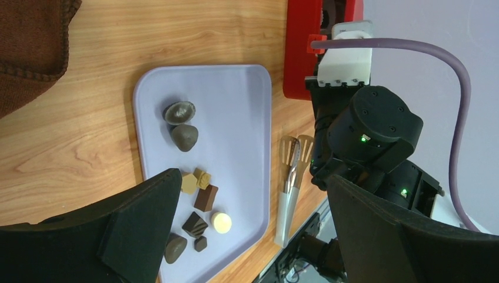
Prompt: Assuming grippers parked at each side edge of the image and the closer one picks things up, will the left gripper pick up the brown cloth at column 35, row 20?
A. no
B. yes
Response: B.

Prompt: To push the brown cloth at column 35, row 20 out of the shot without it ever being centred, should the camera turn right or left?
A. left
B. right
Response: B.

